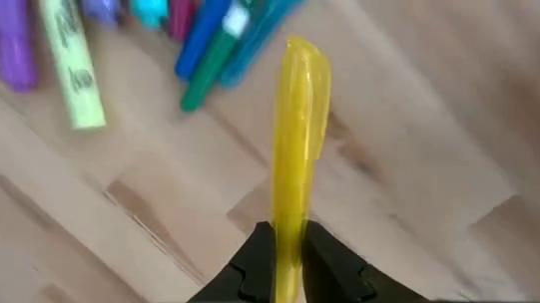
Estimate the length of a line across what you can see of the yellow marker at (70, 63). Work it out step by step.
Real size ≈ 1.8 cm
Edges: (56, 67), (90, 58)
Size in the image = √((90 - 56)² + (67 - 58)²) = 35 px
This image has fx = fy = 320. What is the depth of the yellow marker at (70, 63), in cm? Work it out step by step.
Depth = focal length × real size / size in the image = 320 × 1.8 / 35 = 16.5 cm
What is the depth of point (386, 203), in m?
0.19
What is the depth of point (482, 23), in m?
0.16
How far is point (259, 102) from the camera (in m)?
0.18
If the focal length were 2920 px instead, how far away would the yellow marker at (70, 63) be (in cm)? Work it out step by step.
Depth = focal length × real size / size in the image = 2920 × 1.8 / 35 = 150.2 cm
